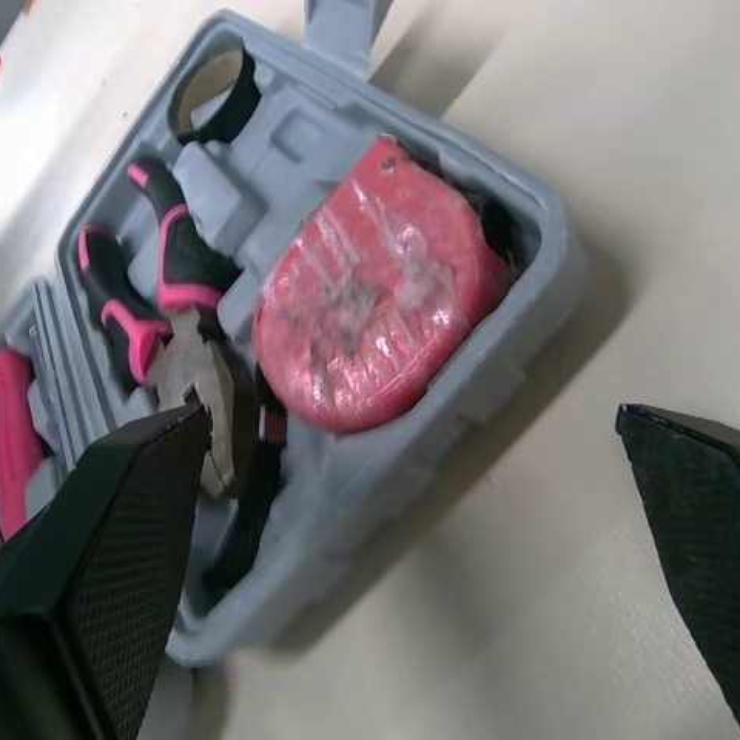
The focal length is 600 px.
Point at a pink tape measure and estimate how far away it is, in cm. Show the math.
Location: (370, 316)
Edge pixels: (284, 404), (460, 193)
Size in the image = √((460 − 284)² + (404 − 193)²) = 275 px
True size ≈ 5.7 cm
Depth = focal length × true size / size in the image = 600 × 5.7 / 275 = 12.4 cm
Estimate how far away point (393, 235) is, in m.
0.124
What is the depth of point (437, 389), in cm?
11.1
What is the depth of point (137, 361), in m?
0.178
